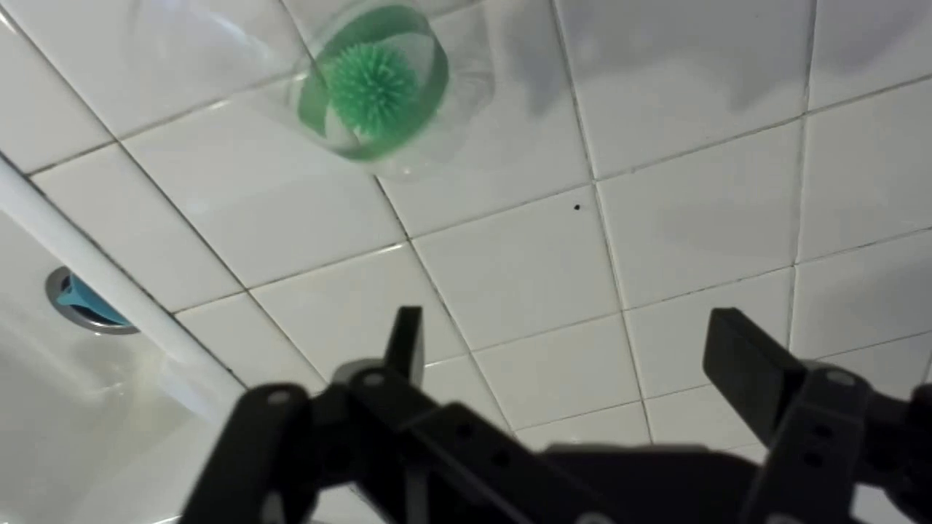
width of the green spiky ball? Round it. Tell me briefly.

It measures about 4 centimetres.

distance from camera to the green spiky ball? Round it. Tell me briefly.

Around 24 centimetres.

